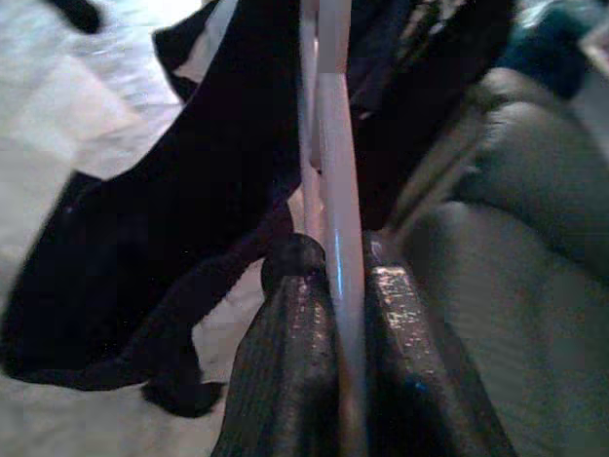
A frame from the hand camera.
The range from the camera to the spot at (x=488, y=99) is 811 mm.
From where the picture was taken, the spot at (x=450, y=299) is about 581 mm away.
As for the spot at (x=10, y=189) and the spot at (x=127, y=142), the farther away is the spot at (x=127, y=142).
